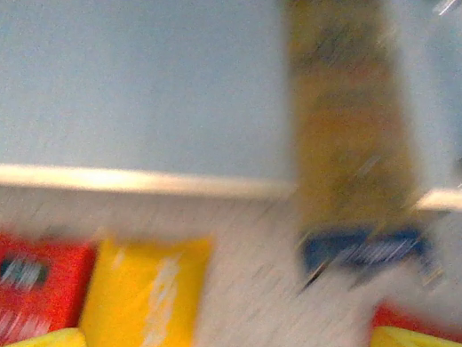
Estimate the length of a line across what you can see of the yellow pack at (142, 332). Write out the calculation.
Real size ≈ 8.1 cm
Edges: (81, 320), (191, 342)
Size in pixels = √((191 − 81)² + (342 − 320)²) = 112 px
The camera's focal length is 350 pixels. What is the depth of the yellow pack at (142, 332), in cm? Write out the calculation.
Depth = focal length × real size ÷ size in pixels = 350 × 8.1 ÷ 112 = 25.3 cm
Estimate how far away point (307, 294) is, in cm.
26.9
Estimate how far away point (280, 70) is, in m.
0.26
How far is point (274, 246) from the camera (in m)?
0.28
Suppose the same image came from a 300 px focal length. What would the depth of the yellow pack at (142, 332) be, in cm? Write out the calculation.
Depth = focal length × real size ÷ size in pixels = 300 × 8.1 ÷ 112 = 21.7 cm
